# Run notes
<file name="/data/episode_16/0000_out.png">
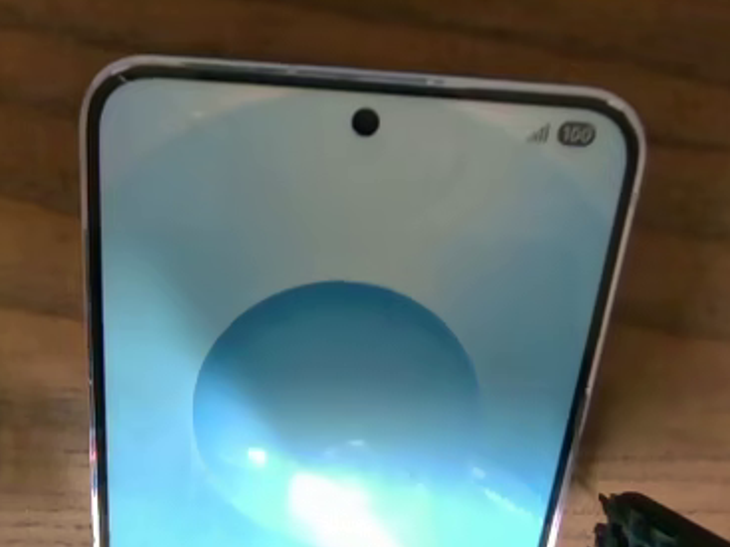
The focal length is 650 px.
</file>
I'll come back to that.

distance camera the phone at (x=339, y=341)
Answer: 90 mm.
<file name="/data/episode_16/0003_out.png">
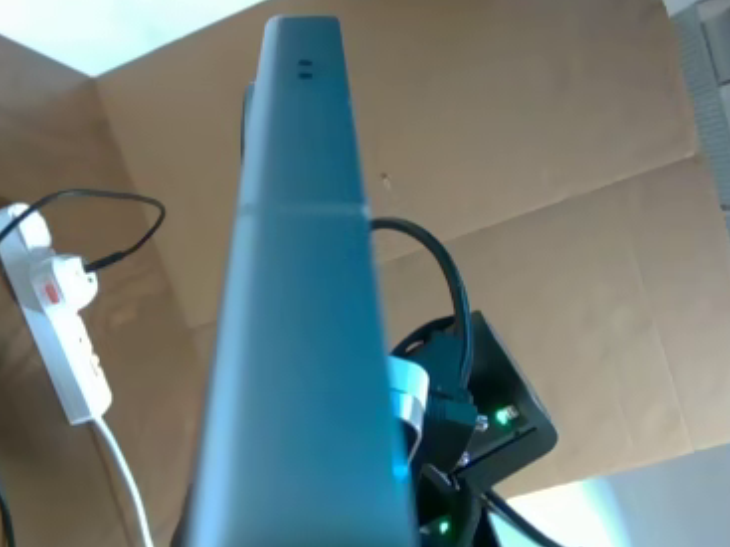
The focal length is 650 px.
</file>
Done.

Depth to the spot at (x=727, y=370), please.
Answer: 972 mm.
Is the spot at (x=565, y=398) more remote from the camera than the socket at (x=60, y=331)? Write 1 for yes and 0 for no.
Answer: 1
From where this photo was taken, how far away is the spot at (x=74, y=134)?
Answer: 817 mm.
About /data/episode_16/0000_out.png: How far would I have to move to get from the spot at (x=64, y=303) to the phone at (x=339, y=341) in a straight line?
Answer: 40 mm.
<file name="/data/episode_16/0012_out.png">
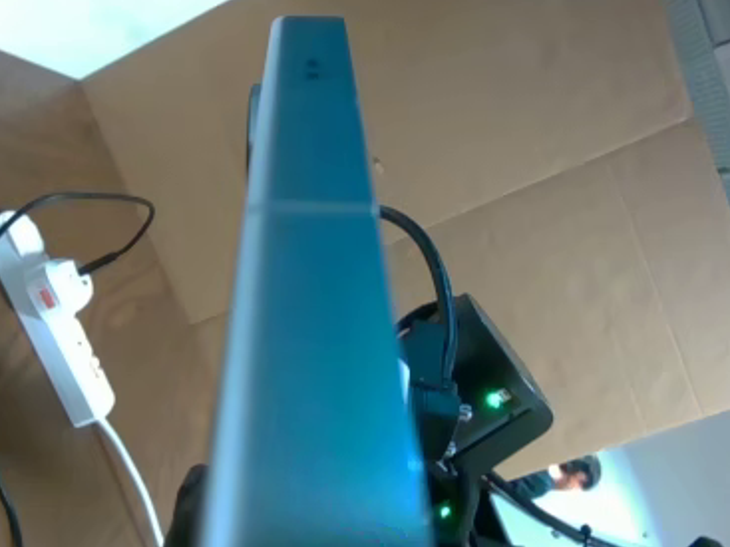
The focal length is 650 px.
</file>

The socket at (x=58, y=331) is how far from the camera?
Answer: 563 mm.
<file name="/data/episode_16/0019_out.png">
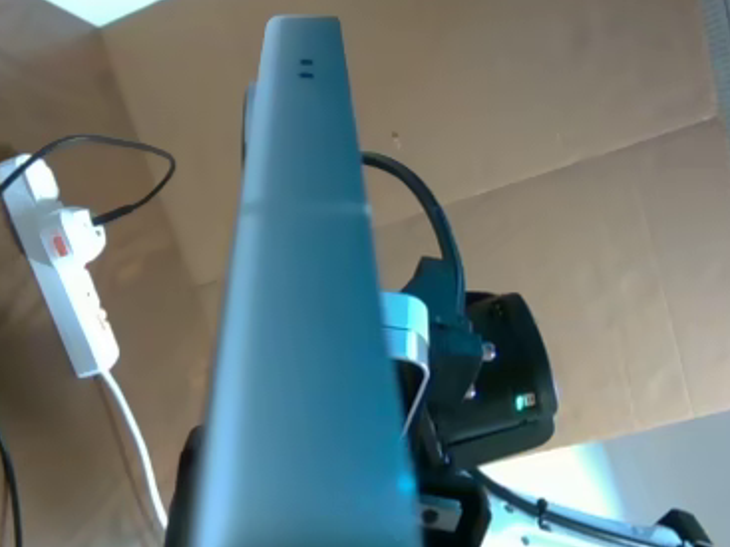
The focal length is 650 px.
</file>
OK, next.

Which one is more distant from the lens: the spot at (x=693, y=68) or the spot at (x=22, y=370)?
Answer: The spot at (x=693, y=68).
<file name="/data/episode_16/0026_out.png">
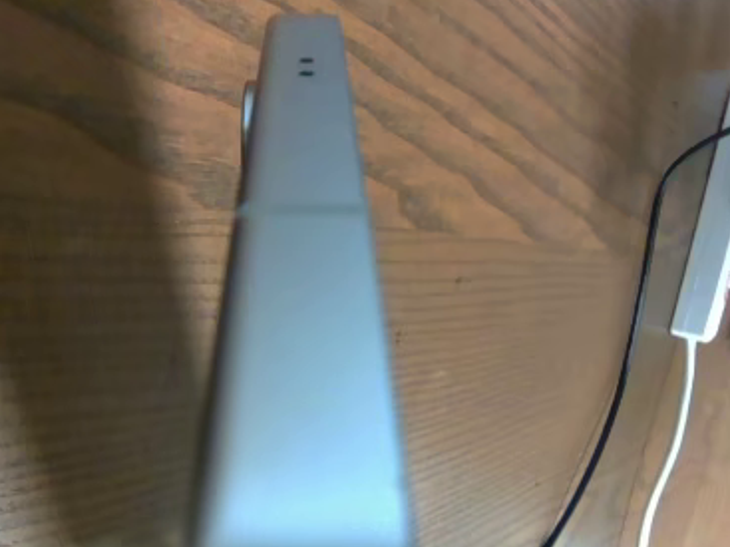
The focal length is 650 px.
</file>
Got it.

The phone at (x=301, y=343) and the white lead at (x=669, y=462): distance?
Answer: 593 mm.
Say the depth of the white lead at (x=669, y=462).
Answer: 565 mm.
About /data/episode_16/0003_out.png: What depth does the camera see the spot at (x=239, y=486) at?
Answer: 55 mm.
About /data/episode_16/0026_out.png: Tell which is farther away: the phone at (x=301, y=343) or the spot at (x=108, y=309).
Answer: The spot at (x=108, y=309).
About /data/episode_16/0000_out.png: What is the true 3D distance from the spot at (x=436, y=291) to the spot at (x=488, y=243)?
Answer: 9 mm.
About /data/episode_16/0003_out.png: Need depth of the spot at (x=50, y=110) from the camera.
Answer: 766 mm.
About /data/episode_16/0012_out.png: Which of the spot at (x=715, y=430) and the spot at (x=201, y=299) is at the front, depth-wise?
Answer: The spot at (x=201, y=299).
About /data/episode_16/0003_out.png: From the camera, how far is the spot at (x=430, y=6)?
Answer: 913 mm.
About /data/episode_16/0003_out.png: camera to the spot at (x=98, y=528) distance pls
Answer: 556 mm.
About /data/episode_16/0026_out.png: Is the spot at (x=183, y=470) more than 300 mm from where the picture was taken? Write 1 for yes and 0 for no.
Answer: 0
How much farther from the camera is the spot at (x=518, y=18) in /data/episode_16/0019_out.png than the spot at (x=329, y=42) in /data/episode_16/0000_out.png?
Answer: 815 mm.
